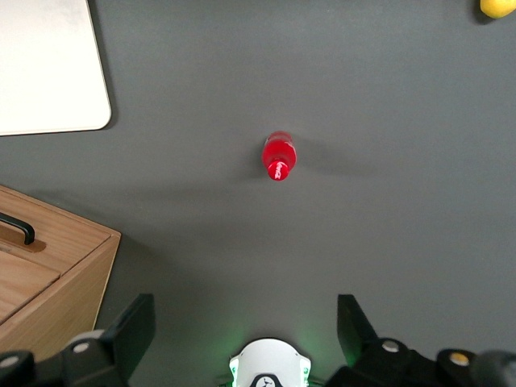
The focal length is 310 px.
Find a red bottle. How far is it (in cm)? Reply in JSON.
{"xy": [278, 157], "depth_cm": 41.0}
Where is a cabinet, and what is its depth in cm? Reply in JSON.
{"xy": [56, 274], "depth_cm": 48.4}
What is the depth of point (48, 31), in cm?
52.9
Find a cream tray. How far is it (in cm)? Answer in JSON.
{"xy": [48, 72], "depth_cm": 55.2}
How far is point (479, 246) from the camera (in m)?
0.619
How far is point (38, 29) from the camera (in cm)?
52.9
